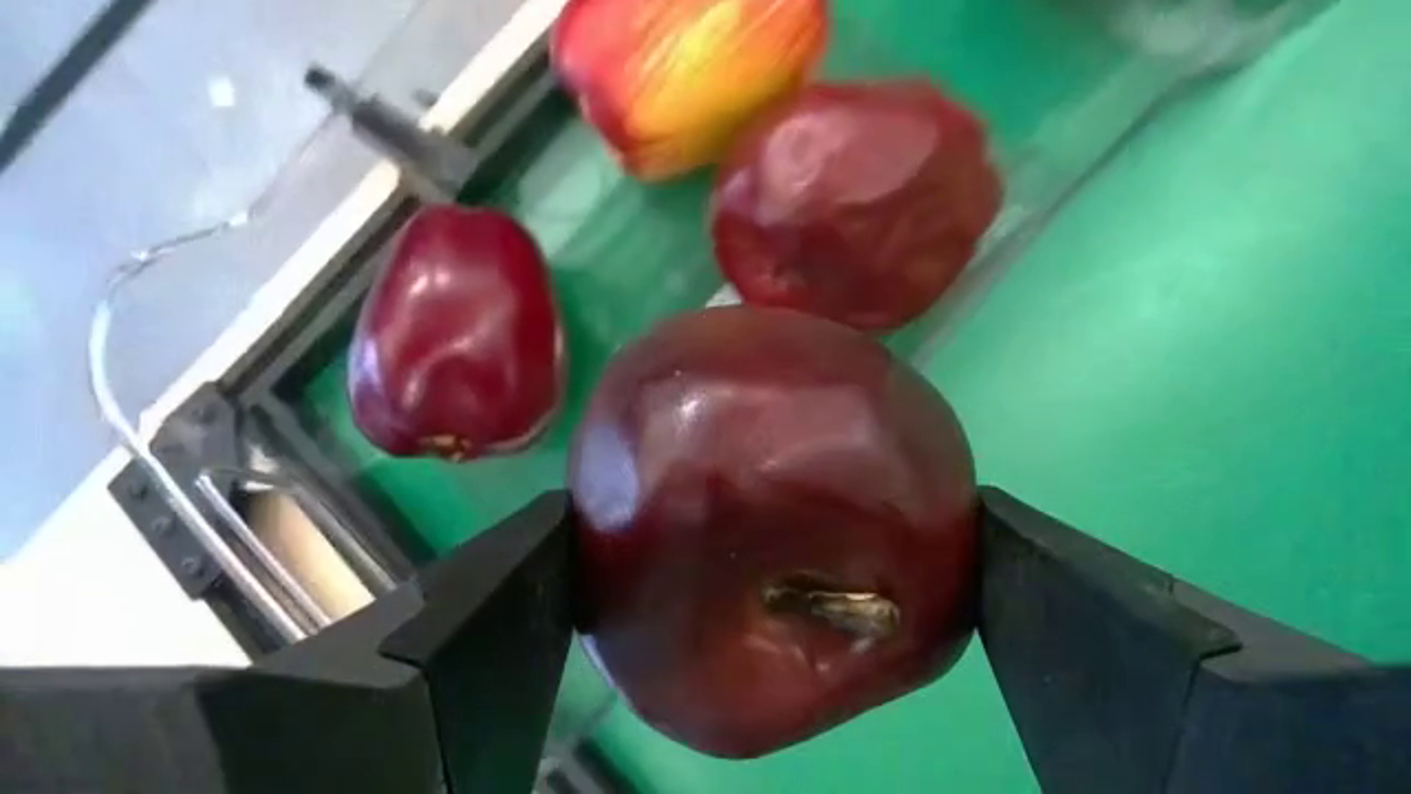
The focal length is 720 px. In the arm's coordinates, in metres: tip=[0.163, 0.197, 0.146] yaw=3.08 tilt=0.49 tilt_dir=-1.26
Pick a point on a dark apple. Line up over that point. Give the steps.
Dark apple: at (770, 530)
Where the gripper would land: (776, 527)
Gap right in the image: about 0.002 m
Gap up in the image: about 0.001 m
Image right, in the arm's axes = (cos(yaw), sin(yaw)) = (cos(3.08), sin(3.08)) = (-0.998, 0.062)
Image up, in the arm's axes = (-sin(yaw), cos(yaw)) = (-0.062, -0.998)
Move = gap right * image right + gap up * image up = 0.002 * (-0.998, 0.062) + 0.001 * (-0.062, -0.998) = (-0.002, -0.001) m
New position = tip + move = (0.163, 0.197) + (-0.002, -0.001) = (0.161, 0.196) m
Length of the move = sqrt((-0.002)^2 + (-0.001)^2) = 0.002 m
Already lined up (within 0.02 m)? 0.002 < 0.02, so yes
